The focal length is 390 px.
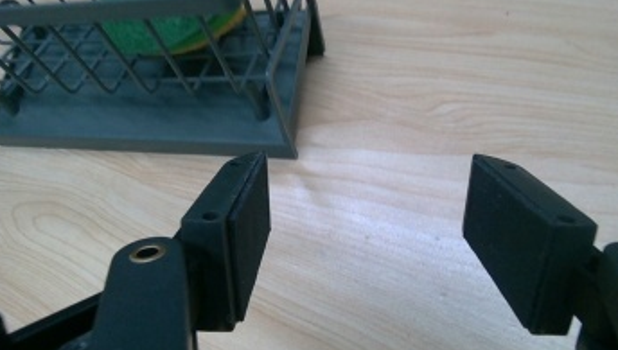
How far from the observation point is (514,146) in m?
0.201

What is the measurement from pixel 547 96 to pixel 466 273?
0.120m

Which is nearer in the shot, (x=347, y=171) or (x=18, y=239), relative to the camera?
(x=347, y=171)

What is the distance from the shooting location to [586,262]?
6.9cm

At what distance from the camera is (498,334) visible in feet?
0.508

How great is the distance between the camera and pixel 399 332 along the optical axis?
0.539 feet

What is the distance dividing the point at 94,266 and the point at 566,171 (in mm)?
251

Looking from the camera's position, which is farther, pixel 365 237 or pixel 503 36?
pixel 503 36

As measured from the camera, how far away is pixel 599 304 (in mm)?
65

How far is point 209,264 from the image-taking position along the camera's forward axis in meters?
0.074

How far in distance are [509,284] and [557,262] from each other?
1.5 cm

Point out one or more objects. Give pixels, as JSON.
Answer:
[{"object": "basket", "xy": [264, 88]}]

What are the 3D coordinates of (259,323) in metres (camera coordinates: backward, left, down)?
(-0.180, 0.022, 0.068)

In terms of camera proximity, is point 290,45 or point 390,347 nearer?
point 390,347

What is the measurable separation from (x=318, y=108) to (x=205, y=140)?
0.072 metres

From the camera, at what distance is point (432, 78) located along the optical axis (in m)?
0.241

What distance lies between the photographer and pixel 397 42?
0.876 feet

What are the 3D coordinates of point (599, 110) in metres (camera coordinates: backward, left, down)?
(-0.201, -0.158, -0.035)
